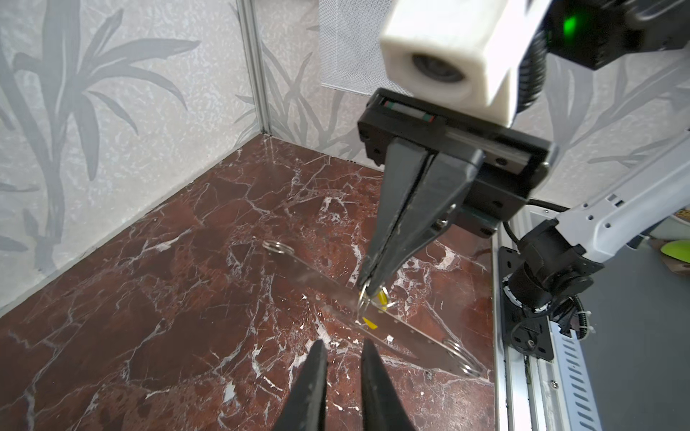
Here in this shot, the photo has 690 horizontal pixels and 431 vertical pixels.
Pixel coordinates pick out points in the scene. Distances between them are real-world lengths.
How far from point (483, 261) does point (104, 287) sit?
695 mm

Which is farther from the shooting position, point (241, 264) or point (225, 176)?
point (225, 176)

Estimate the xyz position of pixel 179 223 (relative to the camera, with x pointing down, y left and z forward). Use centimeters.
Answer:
(1.8, 34.7, 51.0)

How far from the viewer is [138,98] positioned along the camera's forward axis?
48.7 centimetres

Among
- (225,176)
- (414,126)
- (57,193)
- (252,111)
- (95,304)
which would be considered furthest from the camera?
(252,111)

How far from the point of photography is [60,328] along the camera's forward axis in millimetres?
360

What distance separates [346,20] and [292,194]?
0.39 metres

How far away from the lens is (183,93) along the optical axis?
1.861 ft

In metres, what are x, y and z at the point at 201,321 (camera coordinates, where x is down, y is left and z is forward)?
(0.157, 0.224, 0.380)

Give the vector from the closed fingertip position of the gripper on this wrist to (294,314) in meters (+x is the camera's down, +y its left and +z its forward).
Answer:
(0.103, 0.080, 0.304)

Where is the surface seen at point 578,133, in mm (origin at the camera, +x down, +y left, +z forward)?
(-167, -516, 531)

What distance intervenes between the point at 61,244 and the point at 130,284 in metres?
0.16

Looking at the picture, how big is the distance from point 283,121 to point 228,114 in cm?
17.4

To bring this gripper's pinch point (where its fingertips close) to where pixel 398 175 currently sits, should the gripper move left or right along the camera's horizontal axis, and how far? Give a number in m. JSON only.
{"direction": "right", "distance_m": 0.030}

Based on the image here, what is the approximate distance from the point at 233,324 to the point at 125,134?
421 millimetres

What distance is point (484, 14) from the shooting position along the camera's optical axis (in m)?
0.06

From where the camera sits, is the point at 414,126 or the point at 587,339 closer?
the point at 414,126

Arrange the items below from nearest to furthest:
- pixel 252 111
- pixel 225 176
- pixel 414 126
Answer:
1. pixel 414 126
2. pixel 225 176
3. pixel 252 111

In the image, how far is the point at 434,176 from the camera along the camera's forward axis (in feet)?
0.40

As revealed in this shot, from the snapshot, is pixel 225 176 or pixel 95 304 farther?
pixel 225 176

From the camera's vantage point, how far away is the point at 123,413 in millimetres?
301

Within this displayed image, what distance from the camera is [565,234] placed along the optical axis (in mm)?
334

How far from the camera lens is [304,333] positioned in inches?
14.93

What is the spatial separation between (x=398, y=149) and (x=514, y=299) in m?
0.43

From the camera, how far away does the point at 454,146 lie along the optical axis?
123mm

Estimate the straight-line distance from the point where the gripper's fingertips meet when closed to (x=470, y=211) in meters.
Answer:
0.12

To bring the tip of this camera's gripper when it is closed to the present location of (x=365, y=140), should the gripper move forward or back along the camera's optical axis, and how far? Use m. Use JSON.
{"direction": "forward", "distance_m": 0.061}
